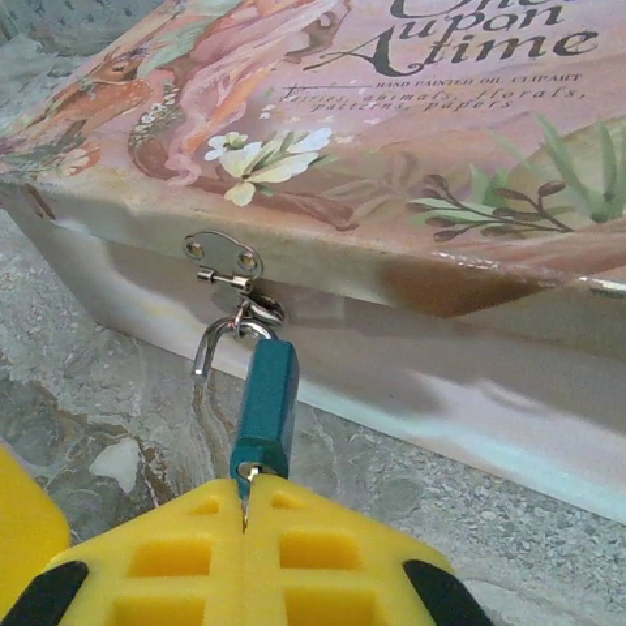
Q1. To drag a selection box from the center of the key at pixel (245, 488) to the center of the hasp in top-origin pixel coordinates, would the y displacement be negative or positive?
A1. negative

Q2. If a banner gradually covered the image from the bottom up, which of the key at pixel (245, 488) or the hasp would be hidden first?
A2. the key

